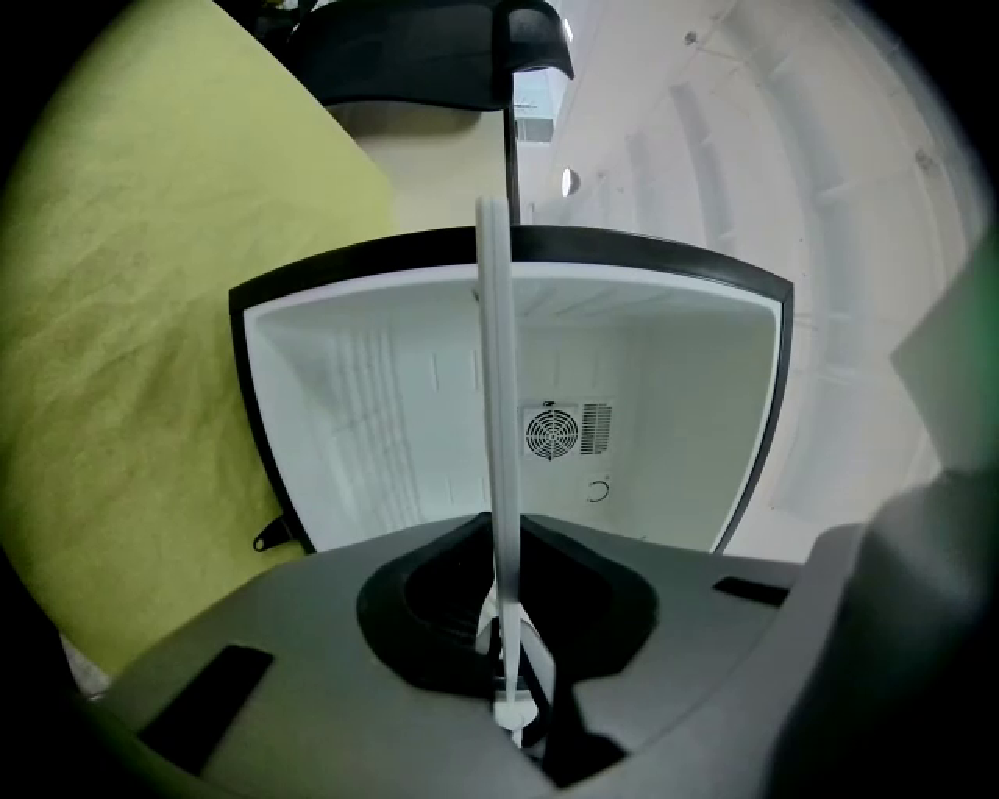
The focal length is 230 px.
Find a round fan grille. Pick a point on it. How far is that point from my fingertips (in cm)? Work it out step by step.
Where the fingertips would meet: pixel (518, 506), depth ≈ 11.0 cm
Round fan grille: pixel (553, 431), depth ≈ 36.1 cm
Forward = object depth - fingertip depth = 36.1 - 11.0 = 25.1 cm
Right of the fingertips ≈ 7.2 cm
Down from the fingertips ≈ -0.1 cm
Distance = √(forward² + right² + down²) = √(25.1² + 7.2² + (-0.1)²) = 26.1 cm
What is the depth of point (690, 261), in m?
0.111
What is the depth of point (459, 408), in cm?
35.0
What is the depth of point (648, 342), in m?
0.307
